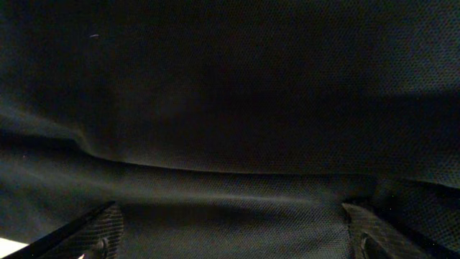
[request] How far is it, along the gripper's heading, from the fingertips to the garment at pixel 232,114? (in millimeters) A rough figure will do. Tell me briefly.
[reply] Approx. 18 mm.
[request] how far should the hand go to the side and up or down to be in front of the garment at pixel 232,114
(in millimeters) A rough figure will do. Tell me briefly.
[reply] You'd go 2 mm to the right and 37 mm up.
